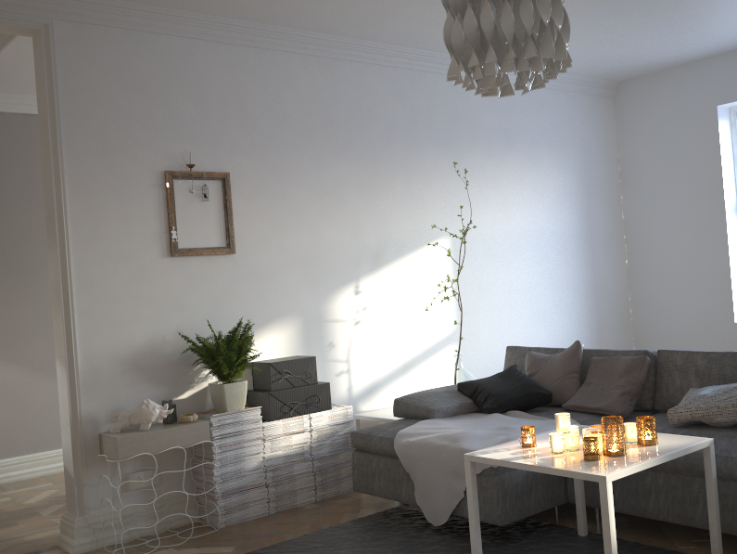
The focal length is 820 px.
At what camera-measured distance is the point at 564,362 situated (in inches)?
187

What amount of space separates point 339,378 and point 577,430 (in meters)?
2.12

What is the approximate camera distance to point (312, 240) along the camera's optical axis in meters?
5.09

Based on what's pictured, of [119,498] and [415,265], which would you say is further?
[415,265]

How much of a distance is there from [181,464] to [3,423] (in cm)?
216

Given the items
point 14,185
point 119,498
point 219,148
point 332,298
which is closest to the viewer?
point 119,498

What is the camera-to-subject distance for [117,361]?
427cm

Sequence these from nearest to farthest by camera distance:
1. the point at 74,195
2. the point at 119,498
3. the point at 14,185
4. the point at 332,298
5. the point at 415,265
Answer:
1. the point at 119,498
2. the point at 74,195
3. the point at 332,298
4. the point at 415,265
5. the point at 14,185

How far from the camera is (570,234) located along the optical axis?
6.69m

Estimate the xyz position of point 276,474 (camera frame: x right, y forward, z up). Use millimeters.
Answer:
(-505, 4535, -1087)

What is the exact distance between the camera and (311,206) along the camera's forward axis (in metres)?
5.09

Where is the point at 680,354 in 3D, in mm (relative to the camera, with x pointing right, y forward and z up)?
(1660, 4352, -409)

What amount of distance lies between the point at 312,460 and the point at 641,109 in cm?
426

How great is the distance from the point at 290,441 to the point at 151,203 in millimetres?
1512

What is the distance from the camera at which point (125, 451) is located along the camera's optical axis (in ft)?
13.0

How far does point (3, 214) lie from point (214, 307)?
232 centimetres

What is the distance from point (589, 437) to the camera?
3.07m

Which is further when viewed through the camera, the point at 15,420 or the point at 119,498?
the point at 15,420

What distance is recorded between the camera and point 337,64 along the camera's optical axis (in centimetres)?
528

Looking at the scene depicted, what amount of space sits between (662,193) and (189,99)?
163 inches

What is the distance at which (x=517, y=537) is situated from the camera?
12.3 feet

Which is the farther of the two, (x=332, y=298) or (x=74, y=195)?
(x=332, y=298)

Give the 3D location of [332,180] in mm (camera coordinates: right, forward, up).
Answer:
(-229, 5205, 611)
